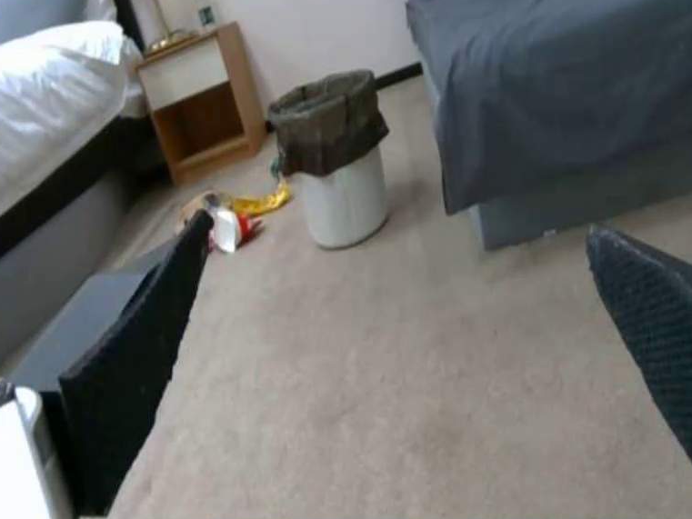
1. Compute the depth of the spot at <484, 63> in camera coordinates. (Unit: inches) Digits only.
26.6
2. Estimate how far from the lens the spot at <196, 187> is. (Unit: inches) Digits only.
73.6
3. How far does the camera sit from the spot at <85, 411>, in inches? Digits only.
3.0
